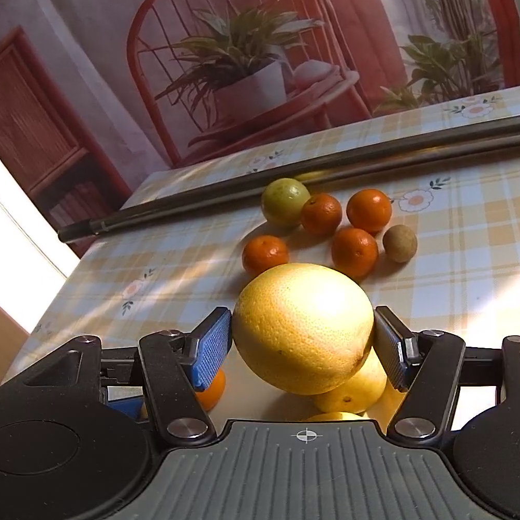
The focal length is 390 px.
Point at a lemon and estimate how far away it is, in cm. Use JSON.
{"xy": [303, 328], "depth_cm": 12.1}
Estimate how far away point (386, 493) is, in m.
0.042
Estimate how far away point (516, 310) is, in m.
0.208
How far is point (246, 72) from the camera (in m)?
0.699
